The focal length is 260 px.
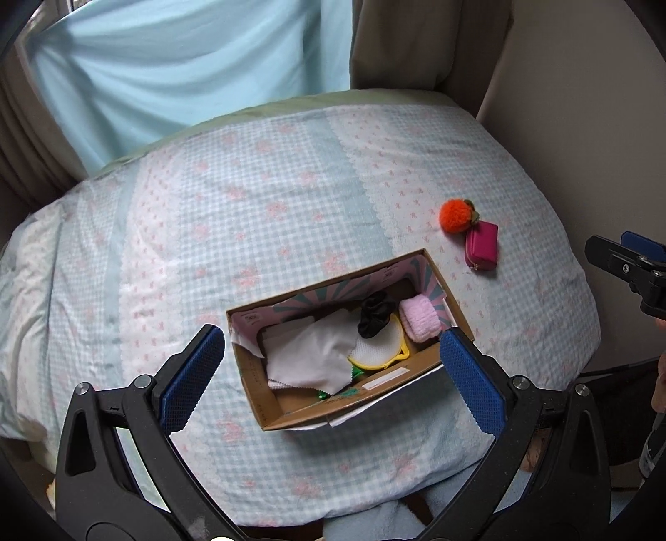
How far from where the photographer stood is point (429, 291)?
0.405m

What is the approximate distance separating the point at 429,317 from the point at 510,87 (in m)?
0.942

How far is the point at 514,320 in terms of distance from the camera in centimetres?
42.3

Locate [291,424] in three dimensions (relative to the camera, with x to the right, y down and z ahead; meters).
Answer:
(-0.052, 0.209, 0.263)

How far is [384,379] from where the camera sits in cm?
32.5

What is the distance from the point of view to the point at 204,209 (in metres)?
0.529

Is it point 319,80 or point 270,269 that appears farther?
point 319,80

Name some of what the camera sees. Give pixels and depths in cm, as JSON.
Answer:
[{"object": "white cloth", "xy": [312, 357], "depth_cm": 36.2}, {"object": "orange pompom", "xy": [456, 214], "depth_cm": 47.5}, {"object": "bed", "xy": [249, 207], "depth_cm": 53.1}, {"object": "magenta pouch", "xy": [483, 246], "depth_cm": 46.0}, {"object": "black scrunchie", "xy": [374, 318], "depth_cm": 38.0}, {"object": "pink fluffy roll", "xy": [421, 318], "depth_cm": 38.7}]

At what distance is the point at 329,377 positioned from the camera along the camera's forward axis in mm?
349

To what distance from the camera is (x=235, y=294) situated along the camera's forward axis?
0.447 m

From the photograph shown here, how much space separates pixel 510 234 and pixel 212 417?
29.02 inches

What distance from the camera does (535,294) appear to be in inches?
17.45

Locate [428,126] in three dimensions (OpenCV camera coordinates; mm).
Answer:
(287, -387, 669)

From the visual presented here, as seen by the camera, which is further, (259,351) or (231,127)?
(231,127)

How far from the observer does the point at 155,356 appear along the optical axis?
0.379 m

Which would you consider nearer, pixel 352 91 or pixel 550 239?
pixel 550 239

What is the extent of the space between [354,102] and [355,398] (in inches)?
30.72

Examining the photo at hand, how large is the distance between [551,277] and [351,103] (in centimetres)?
75.4
